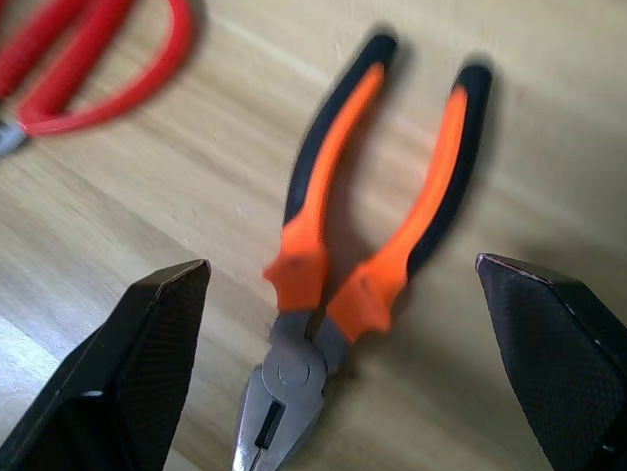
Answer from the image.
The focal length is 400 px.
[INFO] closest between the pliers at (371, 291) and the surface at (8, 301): pliers at (371, 291)
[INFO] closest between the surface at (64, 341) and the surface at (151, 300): surface at (151, 300)
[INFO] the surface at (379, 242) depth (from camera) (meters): 0.13
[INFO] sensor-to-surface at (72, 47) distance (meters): 0.15
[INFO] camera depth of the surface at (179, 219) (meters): 0.14
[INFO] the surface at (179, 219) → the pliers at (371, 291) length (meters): 0.07
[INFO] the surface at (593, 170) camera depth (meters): 0.14
